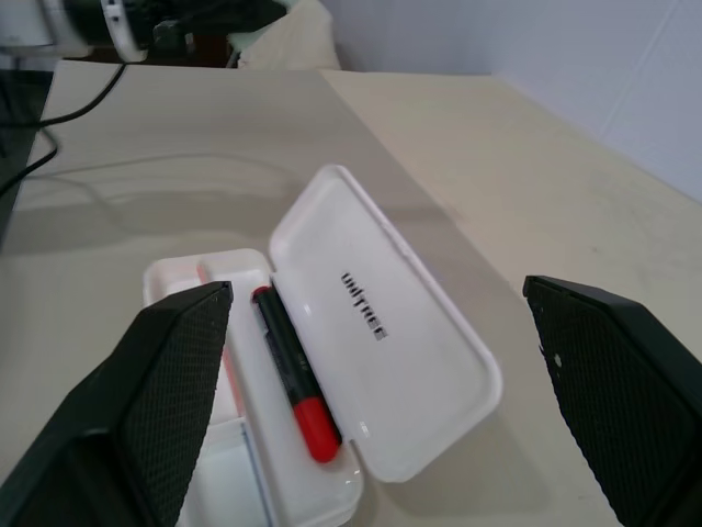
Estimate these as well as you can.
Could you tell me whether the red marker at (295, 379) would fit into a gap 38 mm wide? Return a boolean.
true
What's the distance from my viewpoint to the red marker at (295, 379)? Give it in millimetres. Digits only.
255
